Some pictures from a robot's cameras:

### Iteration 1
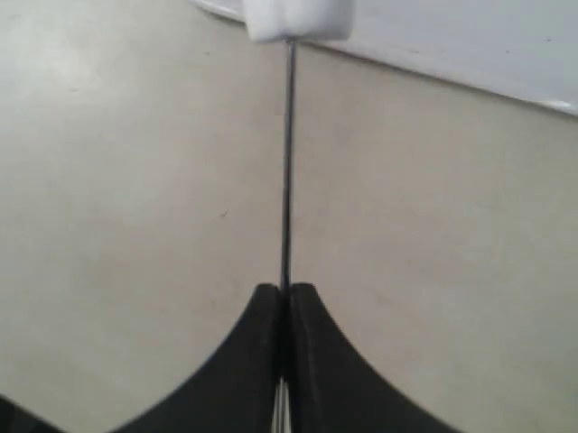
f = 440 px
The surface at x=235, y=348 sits 8.4 cm from the camera.
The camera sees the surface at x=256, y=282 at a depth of 24.1 cm.

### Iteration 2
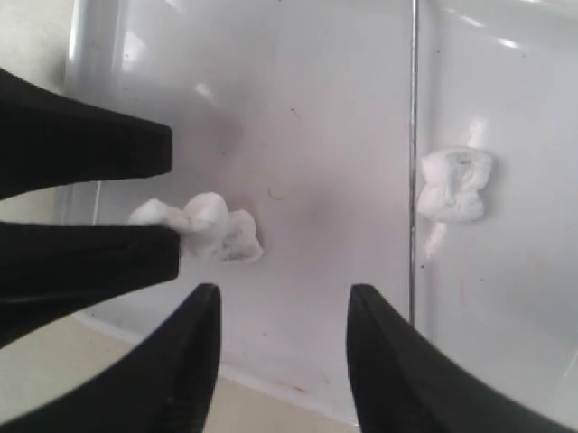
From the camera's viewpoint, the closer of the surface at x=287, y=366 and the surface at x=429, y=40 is the surface at x=429, y=40.
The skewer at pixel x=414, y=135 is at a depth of 18.6 cm.
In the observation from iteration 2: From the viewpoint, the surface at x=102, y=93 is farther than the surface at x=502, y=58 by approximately 3.5 cm.
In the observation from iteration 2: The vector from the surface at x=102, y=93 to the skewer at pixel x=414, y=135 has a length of 14.3 cm.
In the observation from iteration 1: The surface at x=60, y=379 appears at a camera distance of 27.4 cm.
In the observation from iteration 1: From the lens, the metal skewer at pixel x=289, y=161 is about 23.4 cm away.
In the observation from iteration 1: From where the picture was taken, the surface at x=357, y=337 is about 22.7 cm away.
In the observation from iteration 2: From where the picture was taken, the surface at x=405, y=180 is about 19.1 cm away.
